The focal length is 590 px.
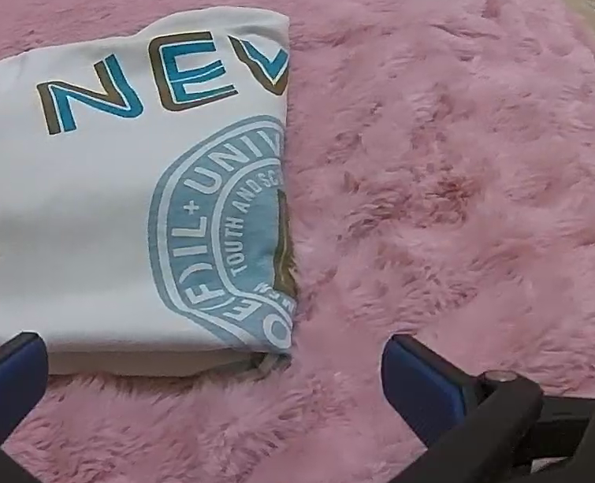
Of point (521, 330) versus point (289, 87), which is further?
point (289, 87)

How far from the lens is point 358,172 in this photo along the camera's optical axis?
0.38 meters

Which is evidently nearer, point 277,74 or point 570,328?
point 570,328

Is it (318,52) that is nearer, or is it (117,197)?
(117,197)

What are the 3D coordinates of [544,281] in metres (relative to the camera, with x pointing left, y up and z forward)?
(-0.141, -0.024, 0.313)

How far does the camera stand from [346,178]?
373 millimetres

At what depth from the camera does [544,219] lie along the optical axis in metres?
0.34

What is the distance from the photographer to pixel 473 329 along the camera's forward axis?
29.9cm

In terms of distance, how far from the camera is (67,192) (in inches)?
13.46

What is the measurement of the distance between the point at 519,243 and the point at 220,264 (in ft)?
0.58

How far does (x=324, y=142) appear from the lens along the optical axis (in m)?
0.39

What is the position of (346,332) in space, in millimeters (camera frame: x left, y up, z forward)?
(-27, -48, 312)

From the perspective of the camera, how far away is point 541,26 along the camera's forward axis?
521mm

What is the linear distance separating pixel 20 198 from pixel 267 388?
0.631 ft

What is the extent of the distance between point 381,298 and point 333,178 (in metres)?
0.09

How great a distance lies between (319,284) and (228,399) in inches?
3.25

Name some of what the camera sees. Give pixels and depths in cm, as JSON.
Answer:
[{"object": "blanket", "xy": [448, 92], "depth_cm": 42.1}]

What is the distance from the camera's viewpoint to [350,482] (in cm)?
26.4
